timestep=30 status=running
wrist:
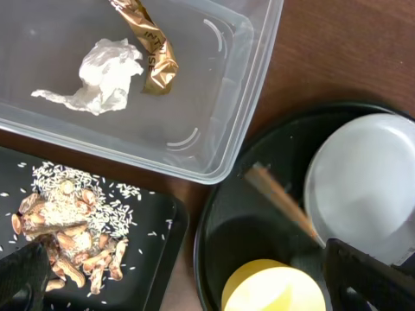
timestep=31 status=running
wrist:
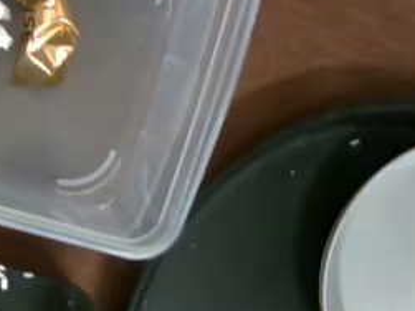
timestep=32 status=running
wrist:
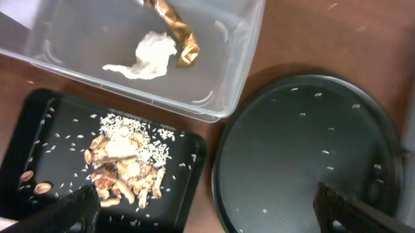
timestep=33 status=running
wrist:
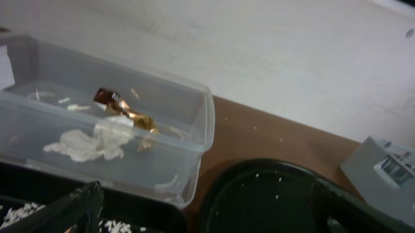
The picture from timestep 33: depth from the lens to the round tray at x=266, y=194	353 mm
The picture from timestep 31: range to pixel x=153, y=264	324 mm
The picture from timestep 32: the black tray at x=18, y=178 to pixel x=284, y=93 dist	457 mm
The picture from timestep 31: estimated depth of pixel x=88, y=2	321 mm
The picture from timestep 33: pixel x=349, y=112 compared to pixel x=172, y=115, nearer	Pixel x=172, y=115
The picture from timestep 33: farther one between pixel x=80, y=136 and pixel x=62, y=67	Pixel x=62, y=67
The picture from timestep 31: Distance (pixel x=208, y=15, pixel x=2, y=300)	211 mm
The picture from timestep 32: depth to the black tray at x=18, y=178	336 mm
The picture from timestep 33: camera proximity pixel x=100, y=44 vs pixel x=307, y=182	Pixel x=307, y=182
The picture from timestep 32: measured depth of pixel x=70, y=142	350 mm
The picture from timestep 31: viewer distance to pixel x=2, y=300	303 mm
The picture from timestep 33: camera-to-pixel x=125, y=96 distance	407 mm
